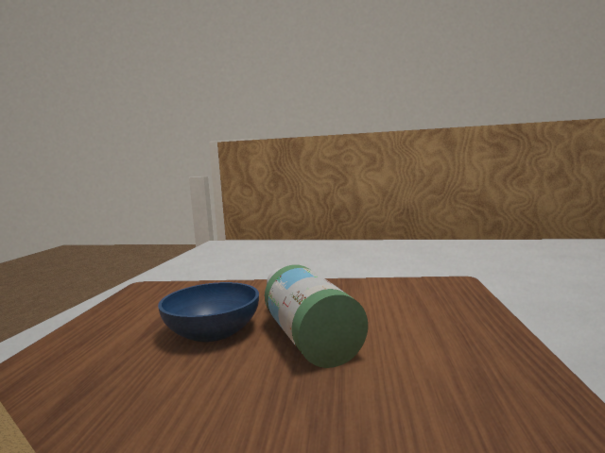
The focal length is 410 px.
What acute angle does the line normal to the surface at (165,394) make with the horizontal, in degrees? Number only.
90
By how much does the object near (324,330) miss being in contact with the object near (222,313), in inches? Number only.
0.2
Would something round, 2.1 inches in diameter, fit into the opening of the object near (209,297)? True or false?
true
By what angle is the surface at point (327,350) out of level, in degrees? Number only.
90
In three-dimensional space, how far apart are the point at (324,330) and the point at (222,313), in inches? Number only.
3.6
